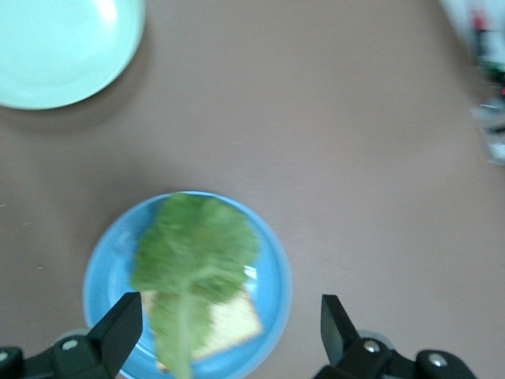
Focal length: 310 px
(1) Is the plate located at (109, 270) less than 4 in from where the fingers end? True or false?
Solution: false
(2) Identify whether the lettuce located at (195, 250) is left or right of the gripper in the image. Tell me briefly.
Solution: The lettuce located at (195, 250)? left.
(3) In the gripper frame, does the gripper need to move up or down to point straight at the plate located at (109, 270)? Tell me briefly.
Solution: Go down.
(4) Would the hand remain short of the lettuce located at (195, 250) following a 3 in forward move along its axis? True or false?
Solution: true
